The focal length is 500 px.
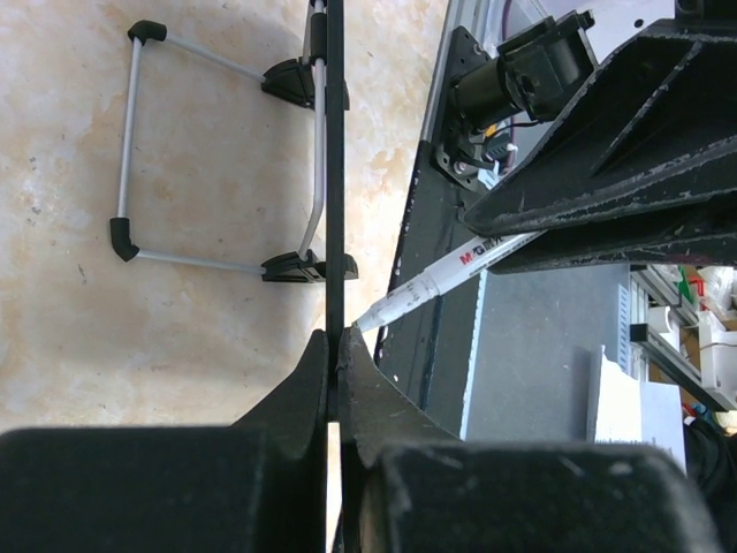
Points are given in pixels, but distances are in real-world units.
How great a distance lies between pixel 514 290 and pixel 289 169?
1.041 feet

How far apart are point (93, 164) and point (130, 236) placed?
0.05 meters

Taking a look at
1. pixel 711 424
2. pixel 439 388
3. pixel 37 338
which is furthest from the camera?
pixel 711 424

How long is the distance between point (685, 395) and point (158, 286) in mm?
966

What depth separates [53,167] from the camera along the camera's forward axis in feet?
0.87

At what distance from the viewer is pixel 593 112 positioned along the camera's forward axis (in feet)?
0.53

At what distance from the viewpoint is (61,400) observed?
0.821 ft

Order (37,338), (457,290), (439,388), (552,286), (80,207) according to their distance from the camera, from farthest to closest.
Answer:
(552,286) → (457,290) → (439,388) → (80,207) → (37,338)

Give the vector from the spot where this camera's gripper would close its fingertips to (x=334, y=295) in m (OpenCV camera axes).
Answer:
(-0.001, -0.013, 0.008)

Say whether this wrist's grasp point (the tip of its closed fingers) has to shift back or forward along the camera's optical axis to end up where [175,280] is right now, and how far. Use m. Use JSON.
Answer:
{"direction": "forward", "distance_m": 0.156}

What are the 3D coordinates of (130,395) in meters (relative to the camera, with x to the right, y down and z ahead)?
(-0.136, 0.068, 0.275)

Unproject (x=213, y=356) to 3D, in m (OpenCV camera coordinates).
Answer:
(-0.100, 0.051, 0.315)

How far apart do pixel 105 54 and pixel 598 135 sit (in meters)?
0.29

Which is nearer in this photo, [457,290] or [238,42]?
[238,42]

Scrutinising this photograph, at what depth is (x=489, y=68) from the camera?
50.7cm

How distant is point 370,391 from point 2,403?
0.23m

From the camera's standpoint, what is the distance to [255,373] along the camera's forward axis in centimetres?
33.4

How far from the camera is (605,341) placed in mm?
739

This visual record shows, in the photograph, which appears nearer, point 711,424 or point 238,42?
point 238,42

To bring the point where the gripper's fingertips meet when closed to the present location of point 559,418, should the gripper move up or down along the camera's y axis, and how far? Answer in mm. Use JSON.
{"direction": "down", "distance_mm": 151}

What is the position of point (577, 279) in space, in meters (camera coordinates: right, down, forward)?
(0.287, 0.004, 0.706)

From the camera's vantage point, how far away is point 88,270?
0.27 meters

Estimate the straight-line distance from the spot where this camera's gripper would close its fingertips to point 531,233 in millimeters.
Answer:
66

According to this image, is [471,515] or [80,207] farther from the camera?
[80,207]

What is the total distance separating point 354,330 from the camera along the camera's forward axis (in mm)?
144

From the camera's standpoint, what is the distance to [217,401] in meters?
0.31

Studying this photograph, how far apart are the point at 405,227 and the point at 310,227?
0.14 metres
